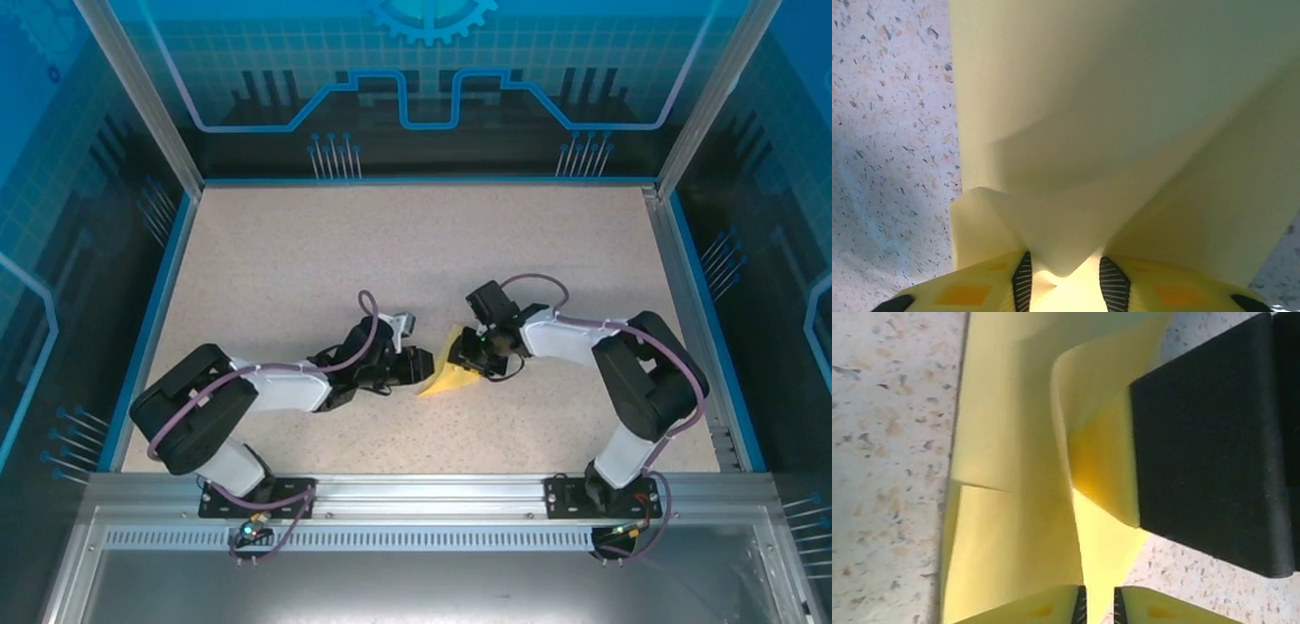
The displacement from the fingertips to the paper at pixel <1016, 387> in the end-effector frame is 1.1 inches to the left, 0.7 inches up and 2.8 inches forward.
